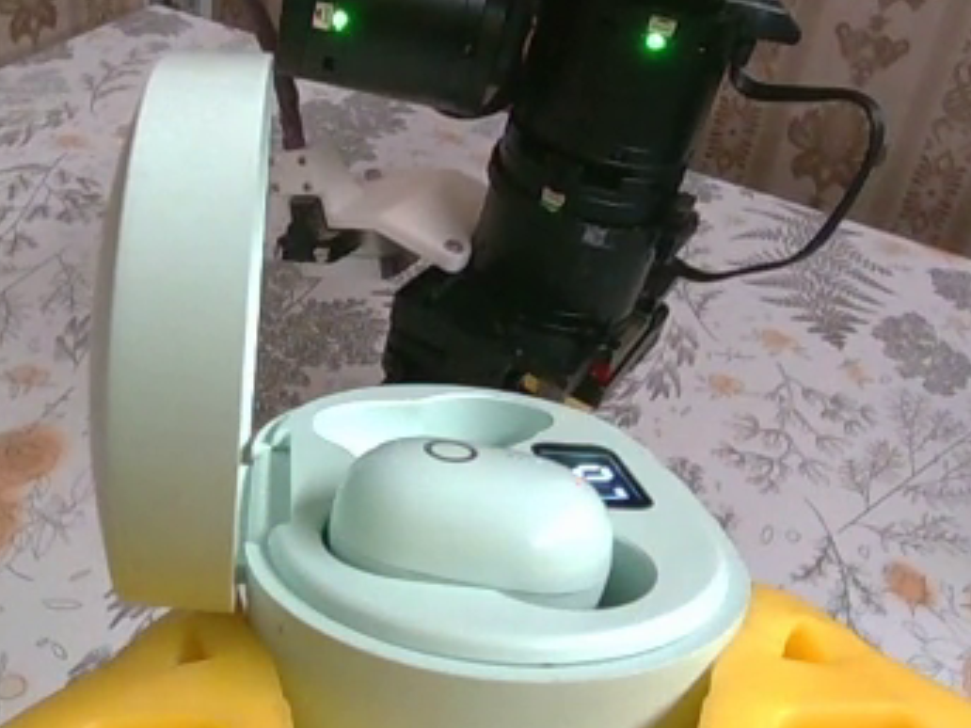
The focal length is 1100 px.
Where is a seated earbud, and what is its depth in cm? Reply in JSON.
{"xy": [427, 509], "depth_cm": 7.6}
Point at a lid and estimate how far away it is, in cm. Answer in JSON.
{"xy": [184, 246], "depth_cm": 6.5}
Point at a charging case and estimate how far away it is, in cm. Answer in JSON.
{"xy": [484, 715], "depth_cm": 6.9}
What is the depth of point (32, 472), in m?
0.433
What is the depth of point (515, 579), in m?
0.074
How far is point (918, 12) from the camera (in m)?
0.699
